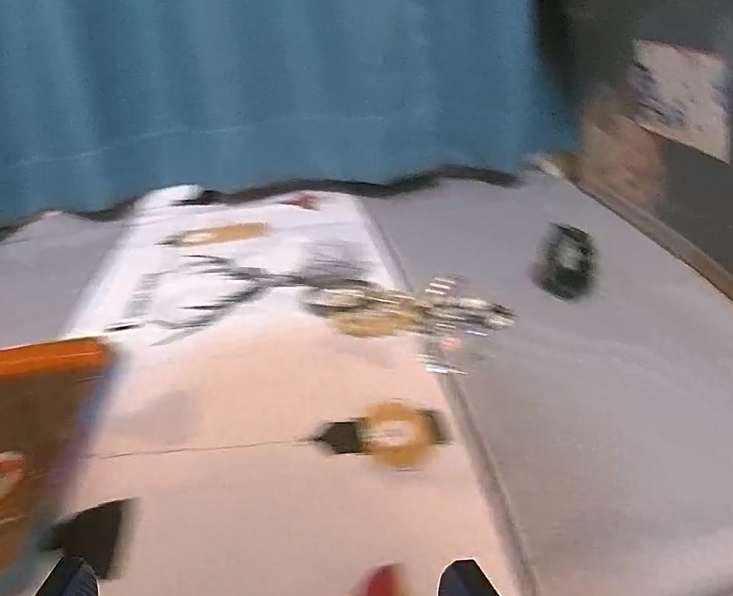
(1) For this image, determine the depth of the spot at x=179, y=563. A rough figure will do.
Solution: 0.23 metres
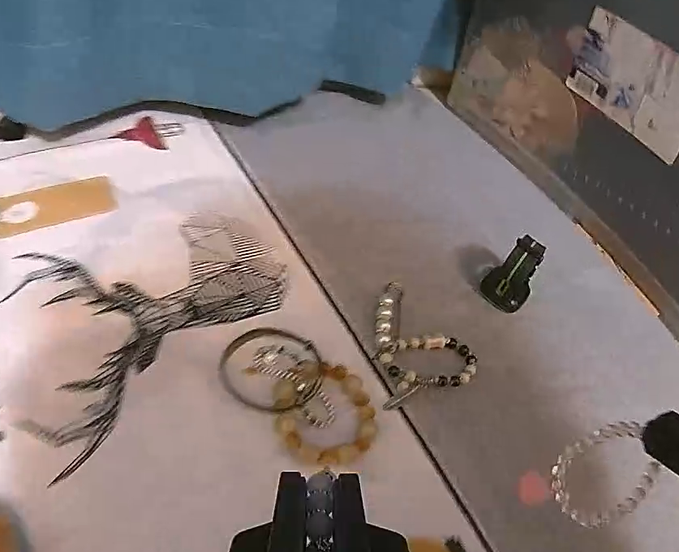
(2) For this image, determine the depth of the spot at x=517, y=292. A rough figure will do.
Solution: 0.40 metres
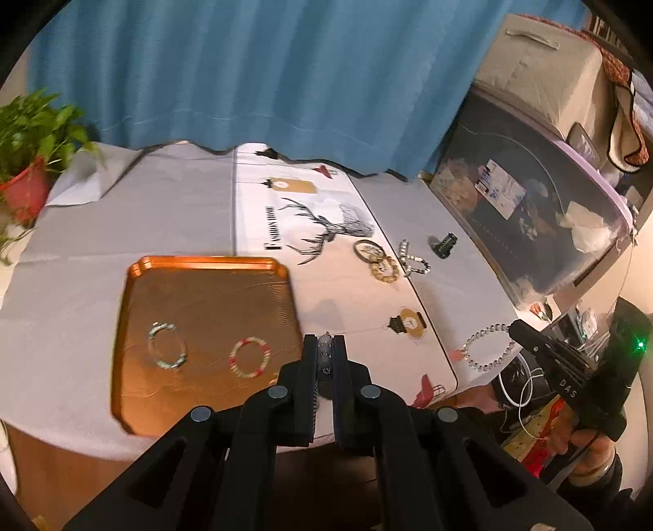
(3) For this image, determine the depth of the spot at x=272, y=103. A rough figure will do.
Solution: 0.54 metres
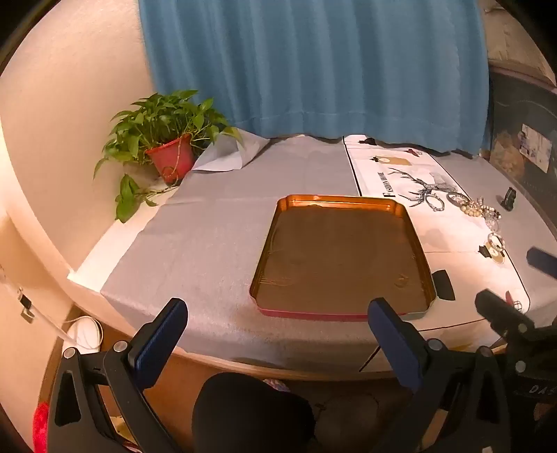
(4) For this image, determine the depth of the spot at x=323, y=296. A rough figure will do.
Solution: 0.27 metres
